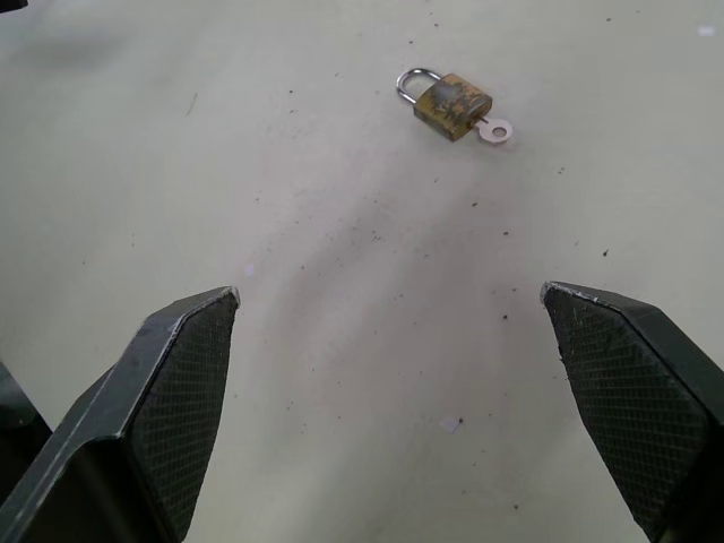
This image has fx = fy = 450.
Say which is more distant from the camera: the key at pixel (494, 130) or point (475, 520). Answer: key at pixel (494, 130)
In this image, is the brass padlock at pixel (450, 103) over 40 centimetres away from the camera? Answer: no
Looking at this photo, what's the depth of point (431, 123)? [cm] No need to be exact. Answer: 16
Find the distance between point (541, 175) and the camera. [cm] No need to be exact. Answer: 14
Please identify which of point (404, 114) and point (548, 230) is nearest the camera. Answer: point (548, 230)
please estimate depth for point (336, 181)
[cm] No need to be exact. Answer: 16
